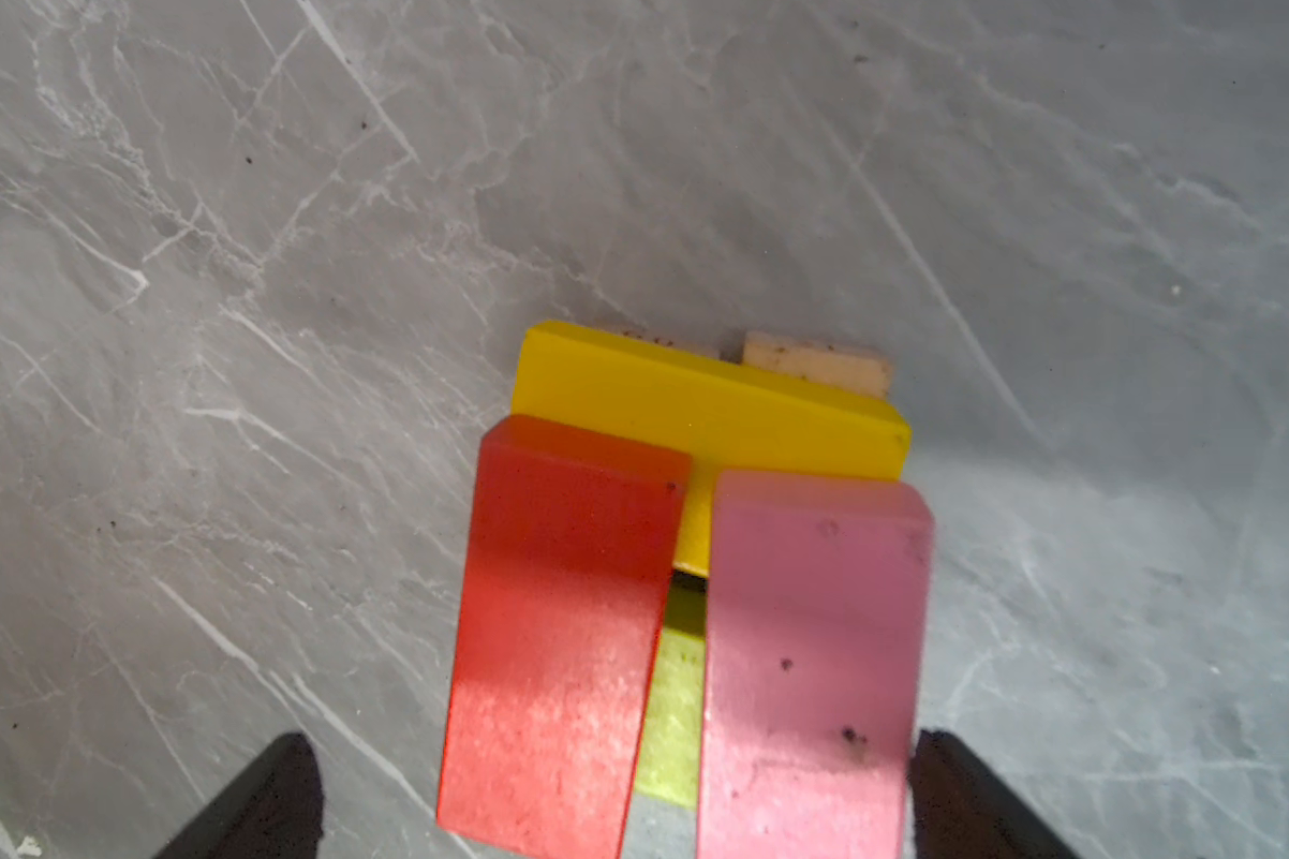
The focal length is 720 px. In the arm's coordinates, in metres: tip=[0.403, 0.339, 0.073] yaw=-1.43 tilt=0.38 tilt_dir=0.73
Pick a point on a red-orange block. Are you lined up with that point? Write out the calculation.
Red-orange block: pixel (560, 637)
Where the gripper would land: (621, 719)
Offset right in the image ≈ -0.008 m
Offset up in the image ≈ 0.011 m
Image right, in the arm's axes = (cos(yaw), sin(yaw)) = (cos(-1.43), sin(-1.43)) = (0.140, -0.990)
Image up, in the arm's axes = (-sin(yaw), cos(yaw)) = (0.990, 0.140)
Move = offset right * image right + offset up * image up = -0.008 * (0.140, -0.990) + 0.011 * (0.990, 0.140) = (0.010, 0.009) m
New position = tip + move = (0.403, 0.339) + (0.010, 0.009) = (0.413, 0.348) m
Distance to move = sqrt(0.010^2 + 0.009^2) = 0.013 m
Lined up (within 0.02 m)? 0.013 < 0.02, so yes
